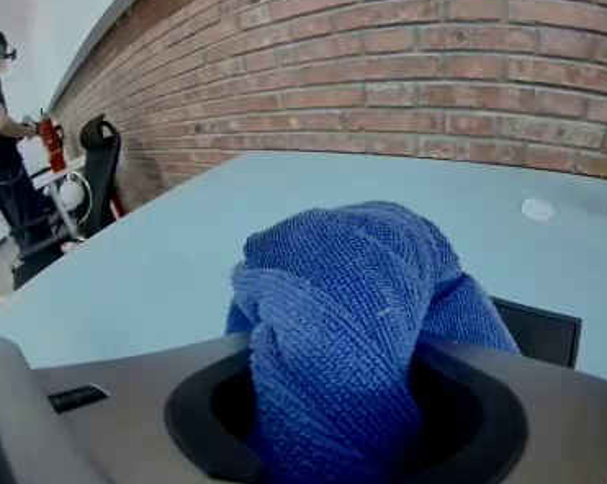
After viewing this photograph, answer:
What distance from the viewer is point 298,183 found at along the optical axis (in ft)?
1.61

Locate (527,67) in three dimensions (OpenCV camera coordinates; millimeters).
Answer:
(410, -315, 268)

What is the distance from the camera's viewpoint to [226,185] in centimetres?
55.2

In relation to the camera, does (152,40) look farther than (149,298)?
Yes

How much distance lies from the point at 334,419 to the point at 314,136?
65.0cm

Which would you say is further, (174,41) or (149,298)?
(174,41)

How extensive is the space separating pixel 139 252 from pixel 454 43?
0.68 metres

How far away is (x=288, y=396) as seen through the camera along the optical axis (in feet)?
0.25

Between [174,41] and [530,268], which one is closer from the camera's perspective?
[530,268]

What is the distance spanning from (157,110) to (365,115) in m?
0.98

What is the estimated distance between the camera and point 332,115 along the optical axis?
0.56 metres

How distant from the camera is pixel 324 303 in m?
0.08

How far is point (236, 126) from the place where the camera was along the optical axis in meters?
0.76

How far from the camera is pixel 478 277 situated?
0.22 m

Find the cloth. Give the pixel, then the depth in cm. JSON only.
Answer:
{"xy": [344, 319], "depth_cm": 7.7}

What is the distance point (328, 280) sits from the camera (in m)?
0.08

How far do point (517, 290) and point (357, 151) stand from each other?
1.604 feet

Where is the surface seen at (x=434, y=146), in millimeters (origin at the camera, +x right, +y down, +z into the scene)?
(287, -208, 467)
